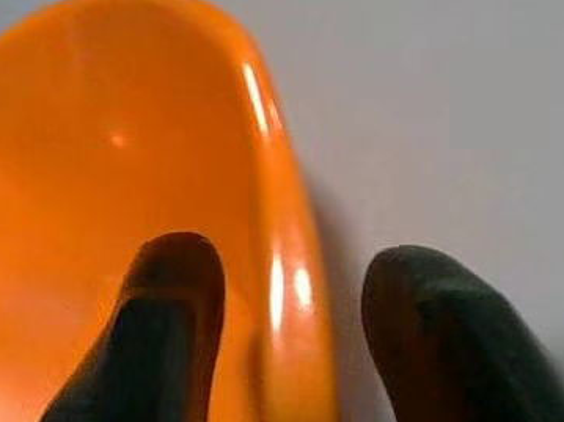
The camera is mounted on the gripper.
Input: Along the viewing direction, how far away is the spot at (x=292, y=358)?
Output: roughly 3.3 inches
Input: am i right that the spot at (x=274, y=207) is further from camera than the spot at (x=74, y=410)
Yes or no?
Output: yes
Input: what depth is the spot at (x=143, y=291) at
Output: roughly 3.1 inches
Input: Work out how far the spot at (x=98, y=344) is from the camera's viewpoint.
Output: roughly 3.0 inches
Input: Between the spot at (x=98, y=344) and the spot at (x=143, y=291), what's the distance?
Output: roughly 0.3 inches
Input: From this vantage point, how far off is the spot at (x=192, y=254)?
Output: roughly 3.6 inches
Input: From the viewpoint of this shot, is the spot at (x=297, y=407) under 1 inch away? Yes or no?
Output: no
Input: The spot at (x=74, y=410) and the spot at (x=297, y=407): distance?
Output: roughly 1.2 inches
